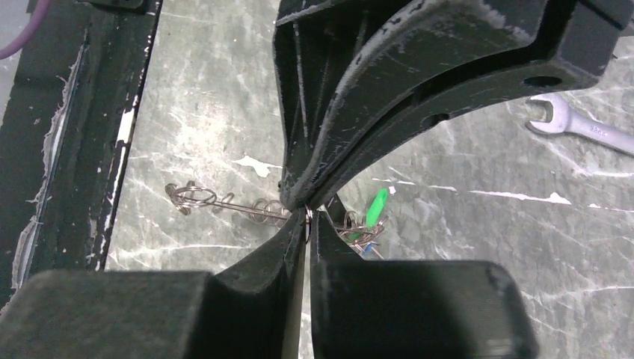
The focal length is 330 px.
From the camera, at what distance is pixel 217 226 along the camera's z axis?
0.301 meters

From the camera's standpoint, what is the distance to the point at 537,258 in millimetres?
307

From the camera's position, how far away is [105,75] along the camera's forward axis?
31.8 cm

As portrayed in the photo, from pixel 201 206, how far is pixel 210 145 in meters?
0.058

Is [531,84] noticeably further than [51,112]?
No

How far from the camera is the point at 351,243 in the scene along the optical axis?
302 millimetres

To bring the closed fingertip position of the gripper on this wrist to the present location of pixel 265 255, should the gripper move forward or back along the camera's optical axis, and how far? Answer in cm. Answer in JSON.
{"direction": "back", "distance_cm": 5.8}

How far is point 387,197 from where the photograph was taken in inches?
12.20

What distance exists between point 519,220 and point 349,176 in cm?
25.8

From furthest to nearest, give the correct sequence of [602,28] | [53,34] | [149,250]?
[53,34], [149,250], [602,28]

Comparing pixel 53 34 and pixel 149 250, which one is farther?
pixel 53 34

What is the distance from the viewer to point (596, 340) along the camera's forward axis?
11.71 inches

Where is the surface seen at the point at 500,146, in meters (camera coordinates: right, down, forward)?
(0.177, -0.031, 0.321)

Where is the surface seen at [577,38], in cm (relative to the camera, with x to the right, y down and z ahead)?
(5.1, -2.8, 6.5)

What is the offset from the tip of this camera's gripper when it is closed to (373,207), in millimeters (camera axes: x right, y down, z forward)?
(53, 9, 155)

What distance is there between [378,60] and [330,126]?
33mm

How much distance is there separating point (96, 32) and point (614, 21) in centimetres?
40.2

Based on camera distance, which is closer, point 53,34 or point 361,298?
point 361,298

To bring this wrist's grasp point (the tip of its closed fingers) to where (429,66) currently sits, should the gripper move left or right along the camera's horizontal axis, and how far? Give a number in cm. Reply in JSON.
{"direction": "right", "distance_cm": 2.9}

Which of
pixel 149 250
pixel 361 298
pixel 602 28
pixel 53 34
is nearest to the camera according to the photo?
pixel 361 298

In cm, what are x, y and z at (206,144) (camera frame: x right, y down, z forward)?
(-11.2, -3.2, 31.2)

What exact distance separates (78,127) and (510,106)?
0.427 metres

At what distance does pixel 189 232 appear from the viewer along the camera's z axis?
0.300m

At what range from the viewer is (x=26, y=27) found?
31.7 centimetres

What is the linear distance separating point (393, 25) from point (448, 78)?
0.087 feet

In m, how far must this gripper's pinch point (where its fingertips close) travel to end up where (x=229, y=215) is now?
0.175

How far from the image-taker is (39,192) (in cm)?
29.6
